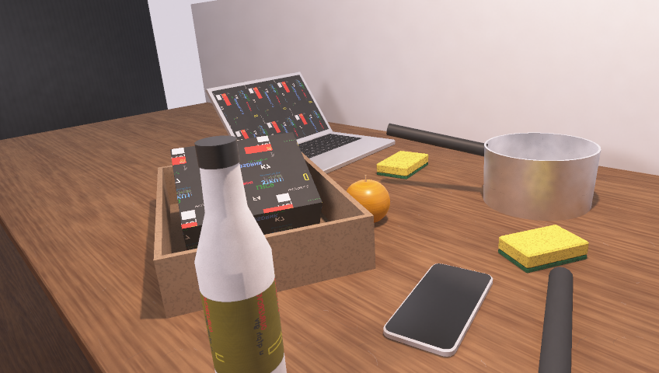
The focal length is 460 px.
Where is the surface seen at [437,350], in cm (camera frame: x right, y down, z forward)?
(10.2, 15.6, 43.9)

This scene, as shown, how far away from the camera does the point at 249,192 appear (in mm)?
679

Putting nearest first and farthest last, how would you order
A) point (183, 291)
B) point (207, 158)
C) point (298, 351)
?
point (207, 158) < point (298, 351) < point (183, 291)

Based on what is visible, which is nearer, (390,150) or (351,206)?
(351,206)

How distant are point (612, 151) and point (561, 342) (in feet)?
2.033

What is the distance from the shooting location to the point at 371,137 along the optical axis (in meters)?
1.195

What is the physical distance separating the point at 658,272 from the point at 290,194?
476mm

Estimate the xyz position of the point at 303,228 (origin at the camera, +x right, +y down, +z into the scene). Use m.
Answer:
(-0.031, 0.051, 0.552)

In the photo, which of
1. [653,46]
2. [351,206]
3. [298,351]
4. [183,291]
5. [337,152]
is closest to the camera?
[298,351]

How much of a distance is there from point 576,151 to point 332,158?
19.26 inches

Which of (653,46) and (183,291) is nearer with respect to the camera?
(183,291)

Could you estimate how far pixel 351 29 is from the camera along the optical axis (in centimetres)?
129.2

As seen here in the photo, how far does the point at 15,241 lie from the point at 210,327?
1.956ft

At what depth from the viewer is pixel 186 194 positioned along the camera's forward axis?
26.18 inches

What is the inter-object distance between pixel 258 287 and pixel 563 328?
0.286 m

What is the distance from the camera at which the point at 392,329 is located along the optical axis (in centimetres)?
46.9

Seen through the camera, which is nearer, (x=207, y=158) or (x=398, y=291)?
(x=207, y=158)

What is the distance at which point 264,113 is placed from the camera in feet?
3.821

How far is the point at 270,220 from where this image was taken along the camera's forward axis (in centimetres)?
67.0

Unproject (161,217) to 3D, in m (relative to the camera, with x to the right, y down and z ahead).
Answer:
(-0.224, 0.041, 0.617)

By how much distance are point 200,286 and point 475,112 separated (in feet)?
2.901

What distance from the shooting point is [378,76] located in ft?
4.157

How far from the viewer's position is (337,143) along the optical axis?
1162mm
